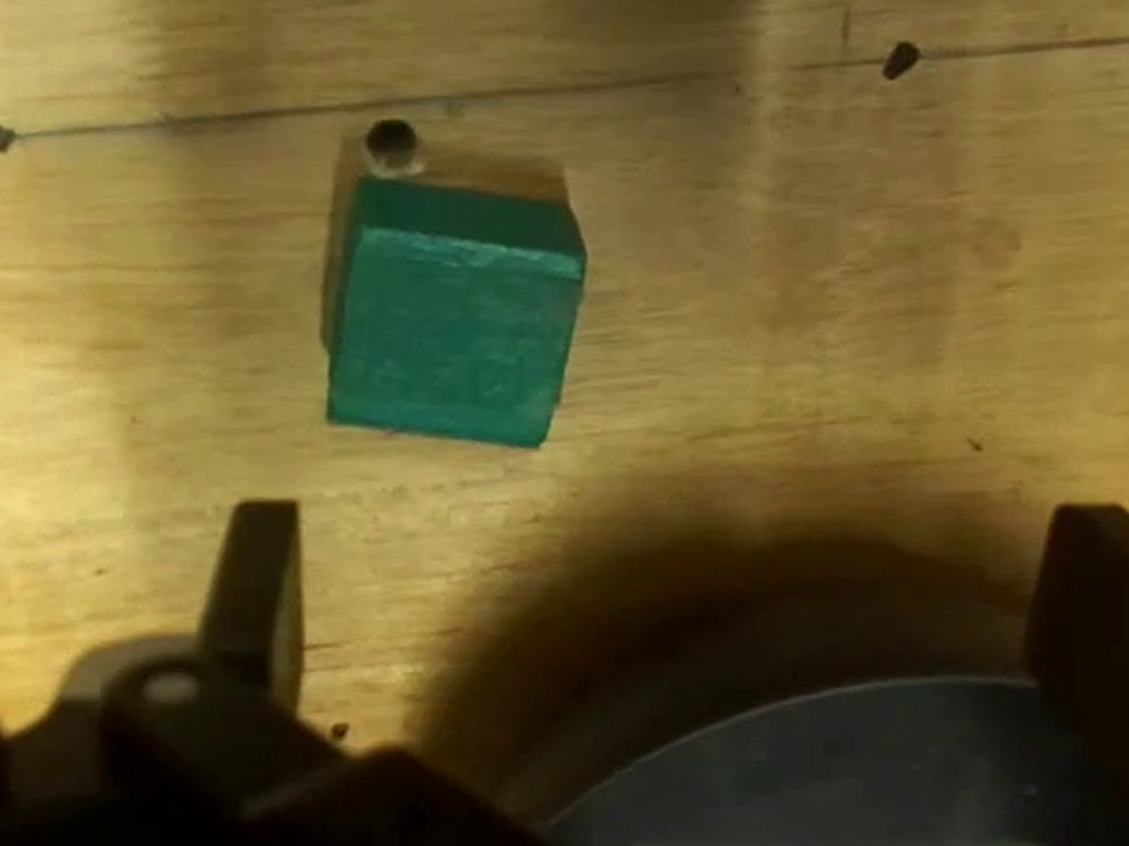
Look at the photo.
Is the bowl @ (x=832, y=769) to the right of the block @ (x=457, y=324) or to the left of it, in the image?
Right
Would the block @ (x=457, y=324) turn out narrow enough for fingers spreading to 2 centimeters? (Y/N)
N
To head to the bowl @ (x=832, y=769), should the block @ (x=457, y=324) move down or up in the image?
Down
